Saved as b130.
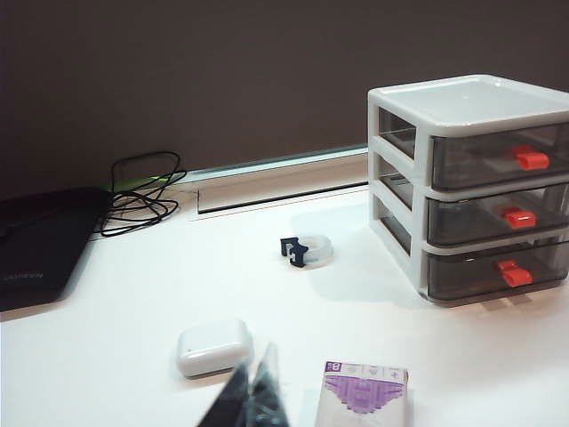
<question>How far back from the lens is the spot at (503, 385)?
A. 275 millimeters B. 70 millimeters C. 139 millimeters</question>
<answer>A</answer>
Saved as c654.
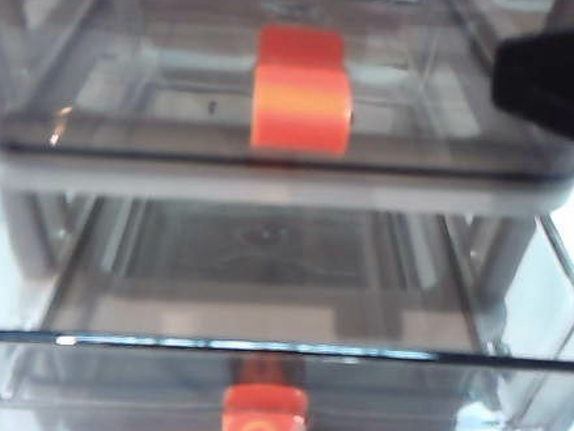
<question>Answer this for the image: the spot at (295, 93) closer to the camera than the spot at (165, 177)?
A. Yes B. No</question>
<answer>A</answer>
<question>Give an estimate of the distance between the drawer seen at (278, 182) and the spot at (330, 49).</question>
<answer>31 millimeters.</answer>
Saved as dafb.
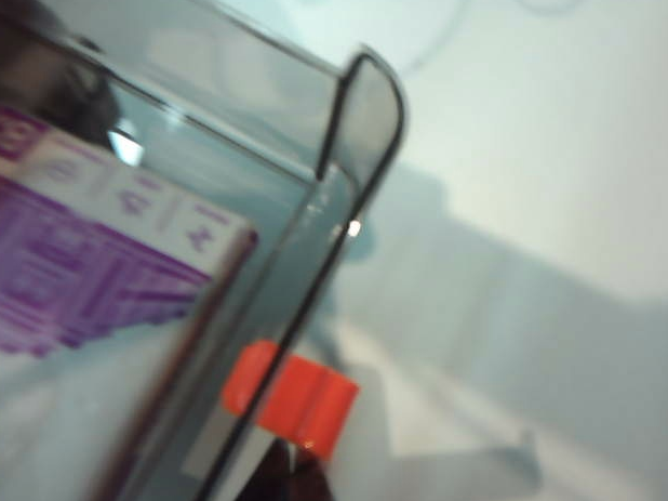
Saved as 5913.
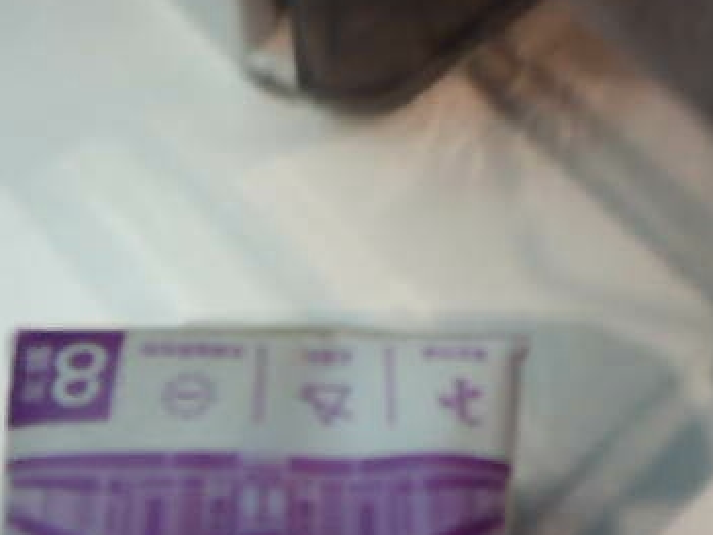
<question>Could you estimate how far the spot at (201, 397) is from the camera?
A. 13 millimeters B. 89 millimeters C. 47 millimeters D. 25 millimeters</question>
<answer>B</answer>
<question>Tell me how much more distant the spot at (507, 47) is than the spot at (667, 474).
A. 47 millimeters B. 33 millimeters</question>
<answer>B</answer>
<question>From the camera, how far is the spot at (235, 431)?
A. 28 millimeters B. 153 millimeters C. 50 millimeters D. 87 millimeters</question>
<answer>D</answer>
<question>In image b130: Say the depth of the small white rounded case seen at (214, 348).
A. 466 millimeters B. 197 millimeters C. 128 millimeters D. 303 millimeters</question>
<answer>D</answer>
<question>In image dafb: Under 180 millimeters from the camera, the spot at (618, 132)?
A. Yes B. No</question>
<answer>B</answer>
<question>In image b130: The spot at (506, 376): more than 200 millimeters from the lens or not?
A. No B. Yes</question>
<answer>B</answer>
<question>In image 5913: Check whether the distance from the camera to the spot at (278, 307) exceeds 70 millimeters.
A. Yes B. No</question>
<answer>A</answer>
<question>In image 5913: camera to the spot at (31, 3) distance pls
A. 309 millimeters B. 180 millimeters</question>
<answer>B</answer>
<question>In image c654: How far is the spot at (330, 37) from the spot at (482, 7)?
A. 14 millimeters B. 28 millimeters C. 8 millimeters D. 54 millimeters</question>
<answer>B</answer>
